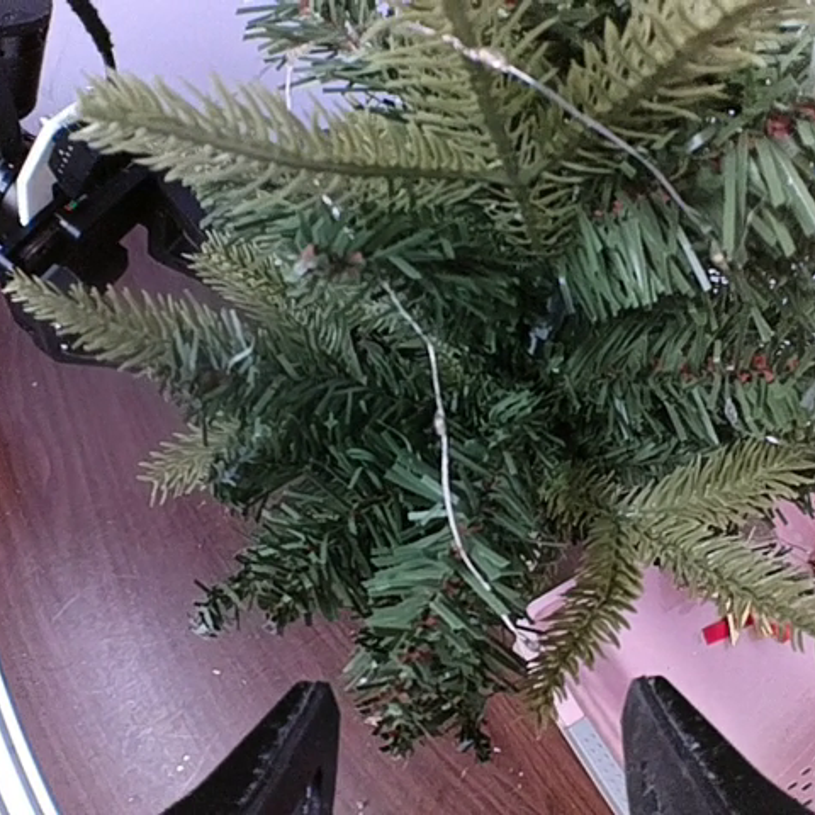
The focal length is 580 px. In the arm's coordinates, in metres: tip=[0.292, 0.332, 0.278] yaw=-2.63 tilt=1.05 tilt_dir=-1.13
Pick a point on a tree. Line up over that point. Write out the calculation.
Tree: at (567, 292)
Spot straight below the gripper: (433, 753)
Error right in the picture ≈ 0.021 m
Error up in the picture ≈ 0.093 m
Picture right, in the arm's axes = (cos(yaw), sin(yaw)) = (cos(-2.63), sin(-2.63)) = (-0.872, -0.490)
Picture up, in the arm's axes = (-sin(yaw), cos(yaw)) = (0.490, -0.872)
Move = error right * picture right + error up * picture up = 0.021 * (-0.872, -0.490) + 0.093 * (0.490, -0.872) = (0.027, -0.091) m
Target = tip + move = (0.292, 0.332) + (0.027, -0.091) = (0.319, 0.241) m
Length of the move = sqrt(0.027^2 + (-0.091)^2) = 0.095 m
Lined up before the move (within 0.02 m)? 0.095 >= 0.02, so no
